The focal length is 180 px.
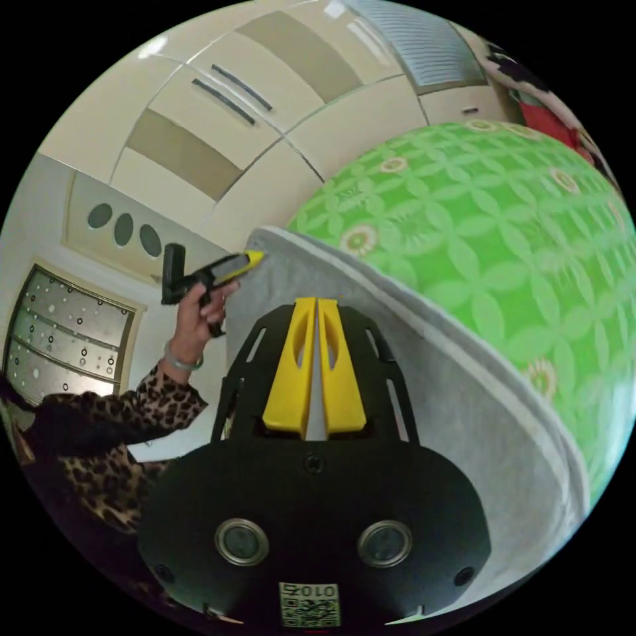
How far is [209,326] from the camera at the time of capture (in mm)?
314

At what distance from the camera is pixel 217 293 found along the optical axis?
0.32 meters

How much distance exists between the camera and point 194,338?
29.6cm

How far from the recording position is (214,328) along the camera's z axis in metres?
0.32

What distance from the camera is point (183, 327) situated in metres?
0.28

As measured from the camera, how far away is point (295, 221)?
1.407 feet
